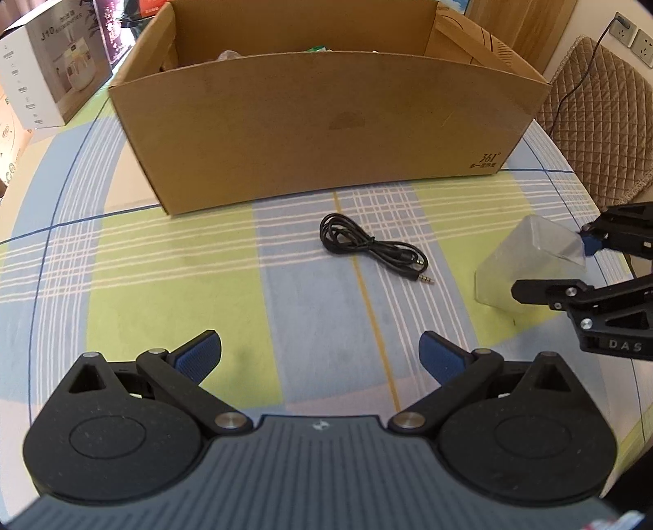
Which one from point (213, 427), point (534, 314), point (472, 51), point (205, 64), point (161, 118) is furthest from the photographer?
point (472, 51)

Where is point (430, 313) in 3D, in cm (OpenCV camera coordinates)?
(8.2, 4.0, 21.3)

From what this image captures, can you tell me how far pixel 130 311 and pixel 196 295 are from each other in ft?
0.181

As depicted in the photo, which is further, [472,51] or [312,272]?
[472,51]

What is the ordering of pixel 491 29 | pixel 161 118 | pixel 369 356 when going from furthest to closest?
pixel 491 29, pixel 369 356, pixel 161 118

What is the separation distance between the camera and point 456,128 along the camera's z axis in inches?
8.41

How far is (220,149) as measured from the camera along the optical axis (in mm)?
185

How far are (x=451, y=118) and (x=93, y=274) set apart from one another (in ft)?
1.036

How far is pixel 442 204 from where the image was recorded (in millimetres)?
265

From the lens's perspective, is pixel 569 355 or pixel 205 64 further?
pixel 569 355

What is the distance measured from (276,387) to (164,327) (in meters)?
0.089

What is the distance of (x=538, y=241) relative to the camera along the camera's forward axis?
15.1 centimetres

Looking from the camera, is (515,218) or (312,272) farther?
(515,218)

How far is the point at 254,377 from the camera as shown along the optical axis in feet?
0.597

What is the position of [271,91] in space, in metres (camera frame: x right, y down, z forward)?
(-0.028, -0.097, 0.154)

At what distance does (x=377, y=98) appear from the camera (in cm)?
17.5

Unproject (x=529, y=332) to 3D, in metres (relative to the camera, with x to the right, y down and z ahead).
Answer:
(0.177, 0.062, 0.208)

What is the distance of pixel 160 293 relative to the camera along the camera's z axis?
0.203 metres

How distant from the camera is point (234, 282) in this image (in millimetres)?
213

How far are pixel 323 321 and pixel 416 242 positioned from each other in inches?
4.05

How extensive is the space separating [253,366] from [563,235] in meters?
0.222

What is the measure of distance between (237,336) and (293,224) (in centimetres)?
9.9

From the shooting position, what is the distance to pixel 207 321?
0.197 m
